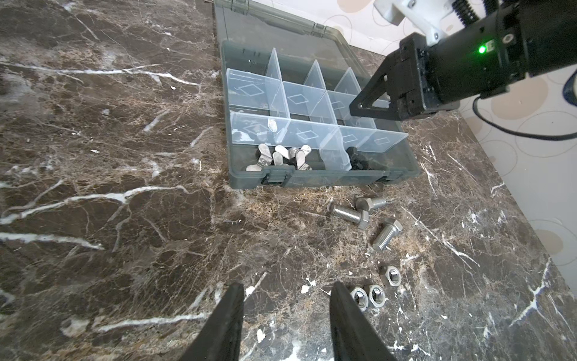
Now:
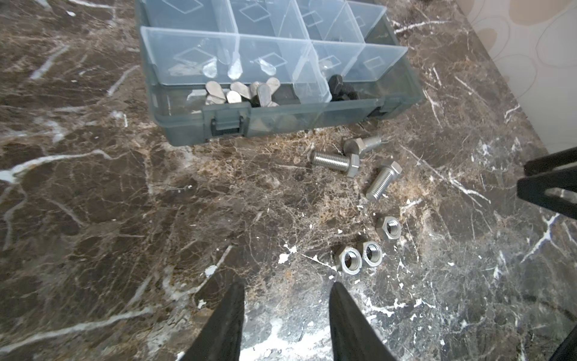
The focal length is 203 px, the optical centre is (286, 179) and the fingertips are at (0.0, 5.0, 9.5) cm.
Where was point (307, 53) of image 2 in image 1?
[334, 132]
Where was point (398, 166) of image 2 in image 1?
[399, 224]
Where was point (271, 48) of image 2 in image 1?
[310, 127]
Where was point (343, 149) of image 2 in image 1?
[356, 204]
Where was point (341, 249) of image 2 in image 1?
[351, 288]
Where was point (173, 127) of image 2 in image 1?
[242, 178]
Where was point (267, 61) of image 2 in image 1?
[304, 135]
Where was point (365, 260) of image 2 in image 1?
[370, 301]
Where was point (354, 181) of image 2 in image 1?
[363, 232]
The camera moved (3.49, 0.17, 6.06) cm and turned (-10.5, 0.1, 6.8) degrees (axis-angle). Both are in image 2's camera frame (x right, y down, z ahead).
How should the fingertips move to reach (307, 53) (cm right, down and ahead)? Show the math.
Match in image 1: (334, 132)
Lens distortion: small, but non-square pixels can throw off triangulation
Depth by eye ~ 20.7 cm
Right of the camera ~ 2.2 cm
Down from the camera ~ -12.1 cm
Offset = (right, down, depth) - fingertips = (2.2, -12.1, 20.7) - (0.0, 5.0, 9.5) = (2.2, -17.1, 11.2) cm
Would the fingertips close on that exact spot? no
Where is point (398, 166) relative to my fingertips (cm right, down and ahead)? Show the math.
Match in image 1: (399, 224)
Lens distortion: small
Without the rotation = (399, 224) rotated by (10.5, -0.1, -6.8) degrees = (399, 173)
Disparity in y = 173 - 166 = 7 px, too small to triangulate
Depth by eye ~ 23.7 cm
Right of the camera ~ 13.2 cm
Down from the camera ~ -1.4 cm
Offset = (right, down, depth) - fingertips = (13.2, -1.4, 23.7) - (0.0, 5.0, 9.5) = (13.2, -6.4, 14.2) cm
Would the fingertips close on that exact spot? no
